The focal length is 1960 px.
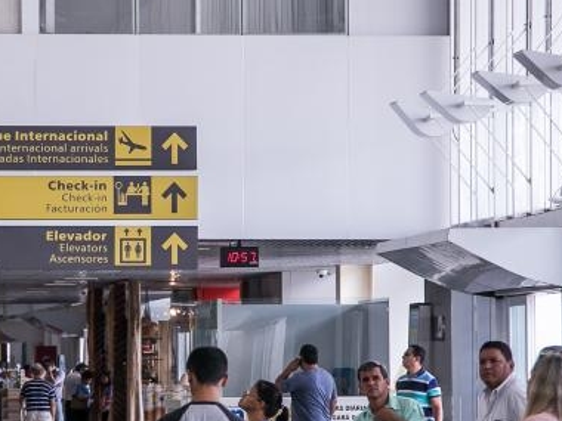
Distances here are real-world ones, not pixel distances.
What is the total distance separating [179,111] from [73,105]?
50.1 inches

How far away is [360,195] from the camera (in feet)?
78.0

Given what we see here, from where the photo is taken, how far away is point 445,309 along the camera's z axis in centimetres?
2170

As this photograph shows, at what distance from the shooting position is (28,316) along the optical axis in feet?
168

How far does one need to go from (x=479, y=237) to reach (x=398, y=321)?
8.94m

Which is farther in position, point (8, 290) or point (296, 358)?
point (8, 290)

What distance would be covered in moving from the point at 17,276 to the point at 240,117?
33.5 ft

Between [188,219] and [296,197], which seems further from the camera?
[296,197]

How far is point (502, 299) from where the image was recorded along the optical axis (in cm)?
2051

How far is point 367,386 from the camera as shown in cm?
1127

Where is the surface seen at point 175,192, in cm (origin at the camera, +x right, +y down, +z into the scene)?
(-90, -15, 1677)

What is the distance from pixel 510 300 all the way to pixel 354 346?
5.19 metres

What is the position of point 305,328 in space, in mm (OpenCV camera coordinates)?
(313, 1525, 25323)

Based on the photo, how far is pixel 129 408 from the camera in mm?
31884

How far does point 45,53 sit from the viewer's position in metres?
23.3

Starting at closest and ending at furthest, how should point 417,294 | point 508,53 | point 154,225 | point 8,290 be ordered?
1. point 154,225
2. point 508,53
3. point 417,294
4. point 8,290

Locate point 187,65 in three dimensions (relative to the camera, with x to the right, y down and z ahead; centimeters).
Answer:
(-112, -174, 2348)

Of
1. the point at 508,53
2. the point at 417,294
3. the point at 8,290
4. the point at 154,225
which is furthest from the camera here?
the point at 8,290

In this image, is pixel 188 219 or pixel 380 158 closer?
pixel 188 219

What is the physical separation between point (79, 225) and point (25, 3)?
7614 millimetres

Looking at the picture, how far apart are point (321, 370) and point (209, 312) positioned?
339 centimetres

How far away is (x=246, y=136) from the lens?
77.1ft

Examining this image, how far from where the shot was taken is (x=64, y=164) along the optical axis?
16263 mm
